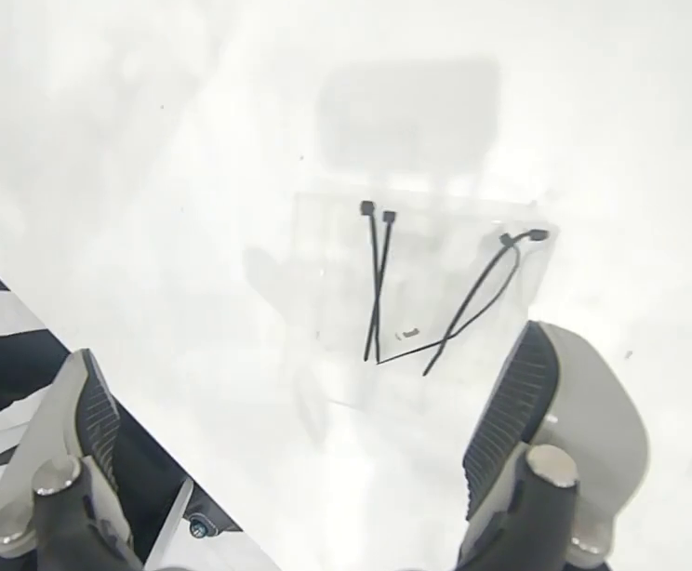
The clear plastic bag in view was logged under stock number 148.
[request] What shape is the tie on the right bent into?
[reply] It is bent into a narrow loop, with its tail crossing over itself or another tie.
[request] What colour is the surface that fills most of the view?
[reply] White
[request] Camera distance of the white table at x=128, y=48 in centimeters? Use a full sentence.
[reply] The white table at x=128, y=48 lies at roughly 20.5 centimetres from the camera.
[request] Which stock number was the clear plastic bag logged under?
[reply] 148
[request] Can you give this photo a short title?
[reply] Zip ties between gripper fingers
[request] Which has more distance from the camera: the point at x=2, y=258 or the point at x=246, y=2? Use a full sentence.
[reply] Measured from the camera, the farther of the point at x=246, y=2 and the point at x=2, y=258 is the point at x=2, y=258.
